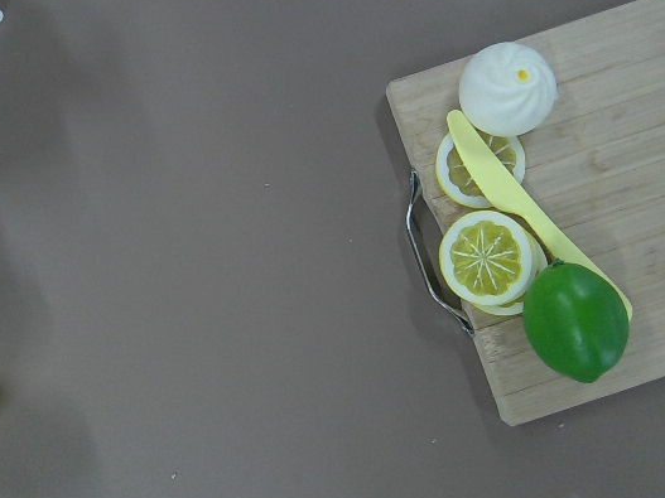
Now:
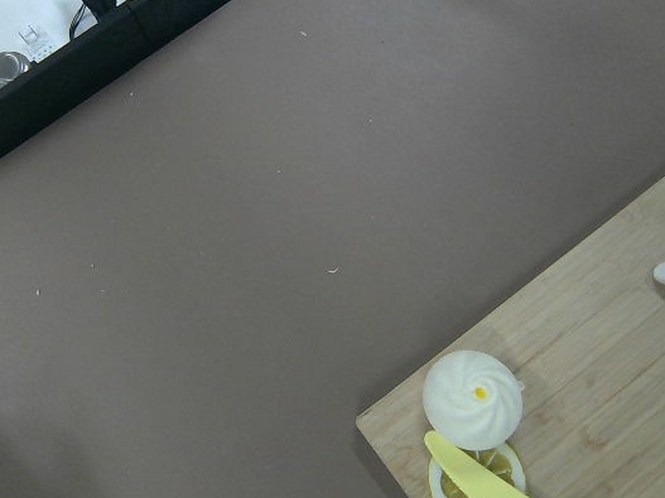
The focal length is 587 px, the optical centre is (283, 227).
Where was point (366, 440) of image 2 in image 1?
[389, 106]
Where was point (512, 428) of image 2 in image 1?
[534, 122]
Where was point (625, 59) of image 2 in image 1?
out of view
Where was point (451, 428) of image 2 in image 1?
[480, 102]
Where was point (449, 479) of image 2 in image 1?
[457, 154]
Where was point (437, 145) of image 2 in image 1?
out of view
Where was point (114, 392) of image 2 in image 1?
out of view
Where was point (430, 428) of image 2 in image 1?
[457, 106]
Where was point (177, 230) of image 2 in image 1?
out of view
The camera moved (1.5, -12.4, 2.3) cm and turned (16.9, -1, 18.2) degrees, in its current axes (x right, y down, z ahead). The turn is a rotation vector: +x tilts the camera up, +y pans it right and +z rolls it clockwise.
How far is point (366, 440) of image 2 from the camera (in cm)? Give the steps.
In image 1: (389, 106)
Lens distortion: small
Without the rotation = (389, 106) rotated by (-16.9, 1, -18.2) degrees = (382, 250)
Parallax in y = 250 - 440 = -190 px
Pixels from centre = 250 - 227 = 23 px
Depth = (focal length × move down - pixels from centre × move ahead) / parallax = (587 × (-12.4) - 23 × 2.3) / (-190) = (-7278.8 - 52.9) / (-190) = -7331.7 / (-190) = 38.6 cm
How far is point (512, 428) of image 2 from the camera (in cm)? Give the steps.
In image 1: (534, 122)
Lens distortion: small
Without the rotation = (534, 122) rotated by (-16.9, 1, -18.2) degrees = (521, 220)
Parallax in y = 220 - 428 = -208 px
Pixels from centre = 220 - 227 = -7 px
Depth = (focal length × move down - pixels from centre × move ahead) / parallax = (587 × (-12.4) - (-7) × 2.3) / (-208) = (-7278.8 - (-16.1)) / (-208) = -7262.7 / (-208) = 34.9 cm
